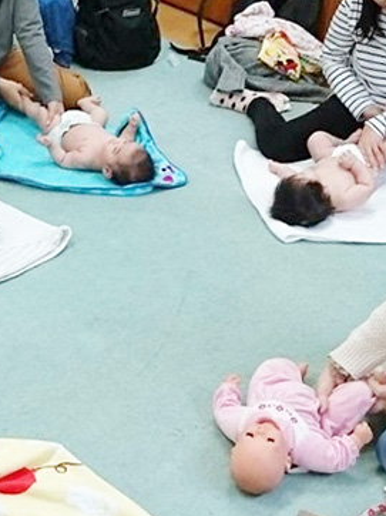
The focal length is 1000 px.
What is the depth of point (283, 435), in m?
2.08
